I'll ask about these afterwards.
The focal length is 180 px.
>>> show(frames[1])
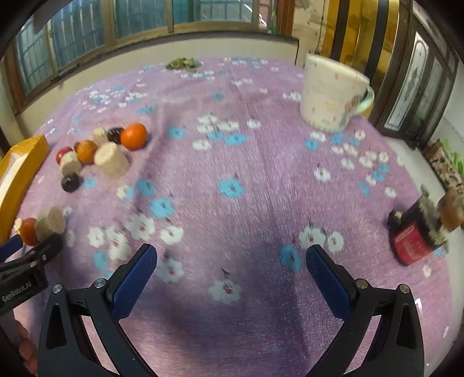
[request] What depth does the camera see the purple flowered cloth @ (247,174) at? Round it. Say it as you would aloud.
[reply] seventeen centimetres
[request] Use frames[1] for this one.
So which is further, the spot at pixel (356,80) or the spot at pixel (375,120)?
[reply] the spot at pixel (375,120)
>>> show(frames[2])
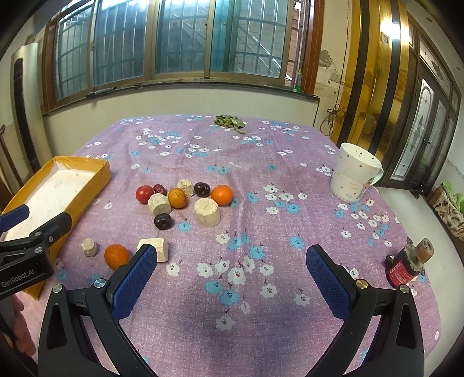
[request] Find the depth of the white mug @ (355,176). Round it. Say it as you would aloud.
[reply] twenty-eight centimetres
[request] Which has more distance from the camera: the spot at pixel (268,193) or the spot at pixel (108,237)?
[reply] the spot at pixel (268,193)
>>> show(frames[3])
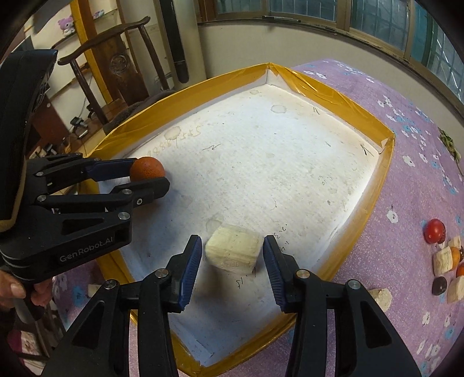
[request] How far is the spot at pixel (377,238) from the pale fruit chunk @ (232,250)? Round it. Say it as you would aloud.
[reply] fourteen centimetres
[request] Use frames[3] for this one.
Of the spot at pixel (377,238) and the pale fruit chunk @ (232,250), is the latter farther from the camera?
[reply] no
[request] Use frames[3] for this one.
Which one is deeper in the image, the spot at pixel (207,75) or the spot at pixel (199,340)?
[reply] the spot at pixel (207,75)
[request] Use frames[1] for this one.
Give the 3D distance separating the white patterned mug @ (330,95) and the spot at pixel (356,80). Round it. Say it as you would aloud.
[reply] four centimetres
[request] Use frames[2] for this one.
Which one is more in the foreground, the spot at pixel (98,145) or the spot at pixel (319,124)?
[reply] the spot at pixel (98,145)
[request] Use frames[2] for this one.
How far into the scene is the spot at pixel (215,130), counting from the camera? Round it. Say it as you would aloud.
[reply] fifty-six centimetres
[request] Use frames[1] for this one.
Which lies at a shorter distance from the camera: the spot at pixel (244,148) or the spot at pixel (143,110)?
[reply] the spot at pixel (244,148)
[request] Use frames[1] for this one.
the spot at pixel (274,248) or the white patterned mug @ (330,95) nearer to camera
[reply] the spot at pixel (274,248)
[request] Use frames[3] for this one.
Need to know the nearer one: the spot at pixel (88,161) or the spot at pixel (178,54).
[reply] the spot at pixel (88,161)
